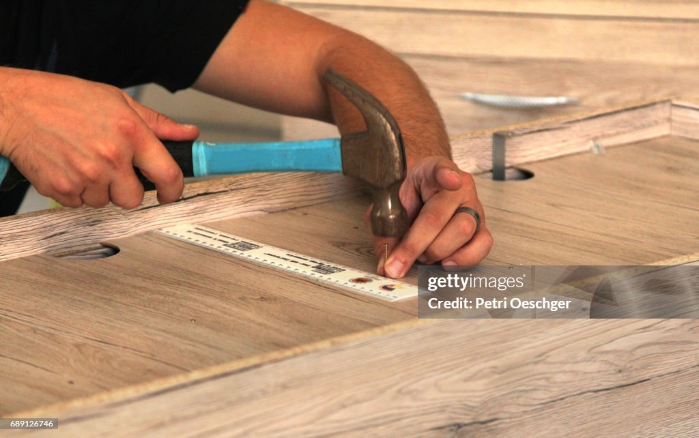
| longest extent of the hammer head at (x=375, y=156) (cm) | 12.8 |
| measured depth of the hammer head at (x=375, y=156) (cm) | 97.9 |
